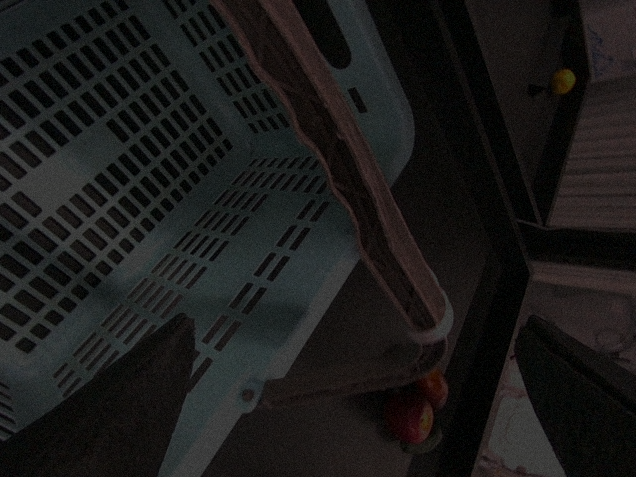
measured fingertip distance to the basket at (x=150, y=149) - 14 inches
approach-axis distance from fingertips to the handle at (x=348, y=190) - 2 inches
